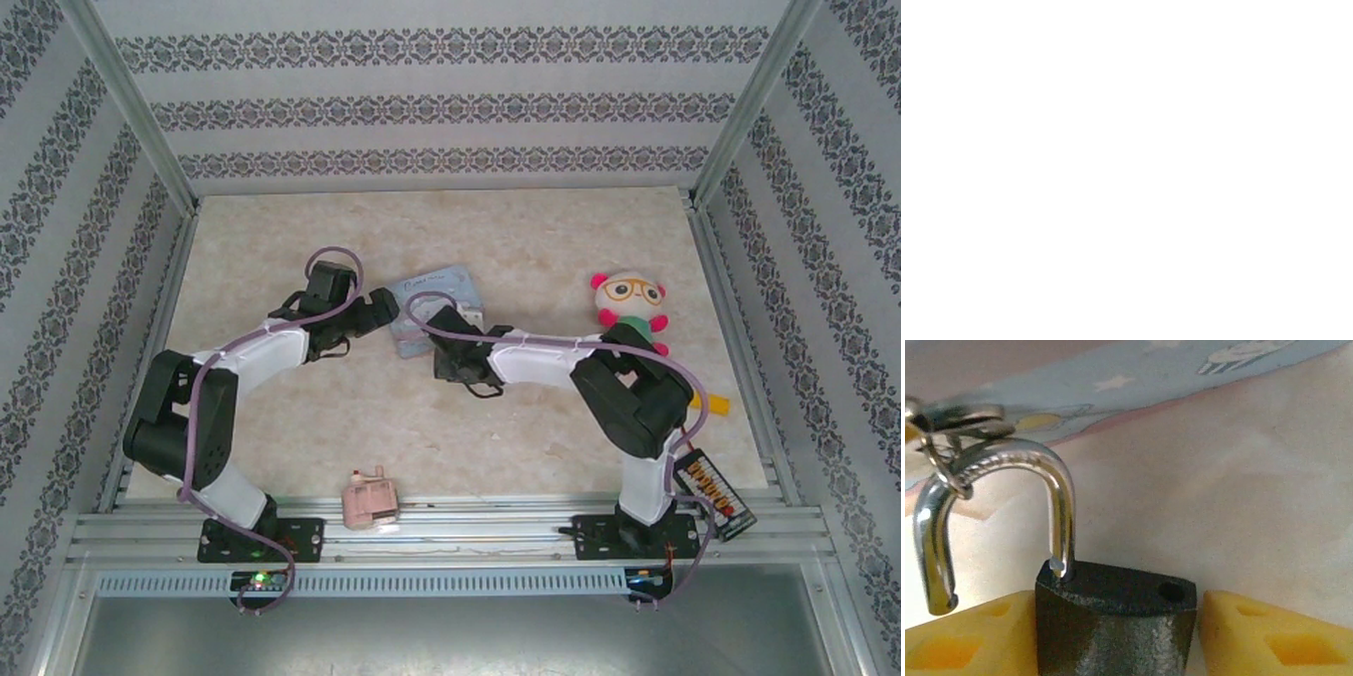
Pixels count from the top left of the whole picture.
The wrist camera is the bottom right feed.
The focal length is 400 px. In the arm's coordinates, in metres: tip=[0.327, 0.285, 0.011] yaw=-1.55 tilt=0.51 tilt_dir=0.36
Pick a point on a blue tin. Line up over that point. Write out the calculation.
Blue tin: pixel (1234, 340)
Going straight down, the gripper lands at: (1125, 610)
Offset right in the picture: about 0.023 m
Offset up in the picture: about 0.053 m
Picture right, in the arm's axes = (cos(yaw), sin(yaw)) = (cos(-1.55), sin(-1.55)) = (0.021, -1.000)
Picture up, in the arm's axes = (-sin(yaw), cos(yaw)) = (1.000, 0.021)
Move = offset right * picture right + offset up * picture up = 0.023 * (0.021, -1.000) + 0.053 * (1.000, 0.021) = (0.053, -0.022) m
New position = tip + move = (0.327, 0.285) + (0.053, -0.022) = (0.380, 0.263) m
Distance to move = sqrt(0.053^2 + (-0.022)^2) = 0.057 m
Lined up already (within 0.02 m)? 0.057 >= 0.02, so no
